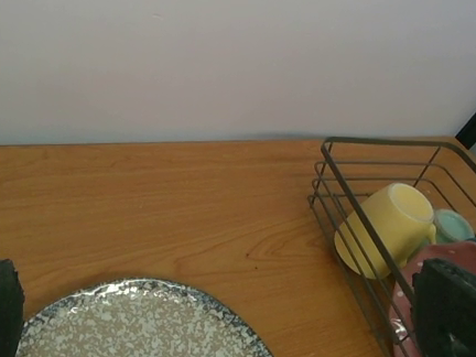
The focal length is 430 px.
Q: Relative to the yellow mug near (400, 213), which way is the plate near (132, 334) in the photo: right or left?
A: left
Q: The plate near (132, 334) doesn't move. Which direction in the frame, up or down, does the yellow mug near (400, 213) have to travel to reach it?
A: down
